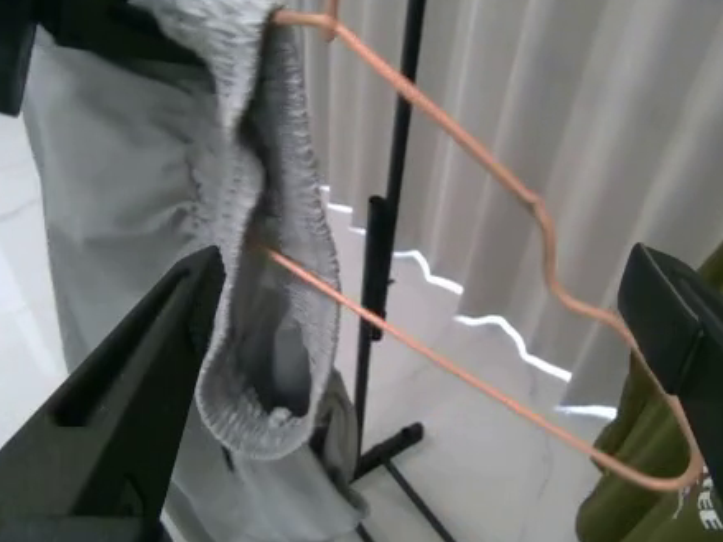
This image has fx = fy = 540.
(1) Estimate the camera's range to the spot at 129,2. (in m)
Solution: 0.31
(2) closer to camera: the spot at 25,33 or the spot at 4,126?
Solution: spot at 25,33
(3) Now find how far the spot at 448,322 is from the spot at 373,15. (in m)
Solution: 0.95
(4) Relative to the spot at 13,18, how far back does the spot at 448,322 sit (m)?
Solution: 1.40
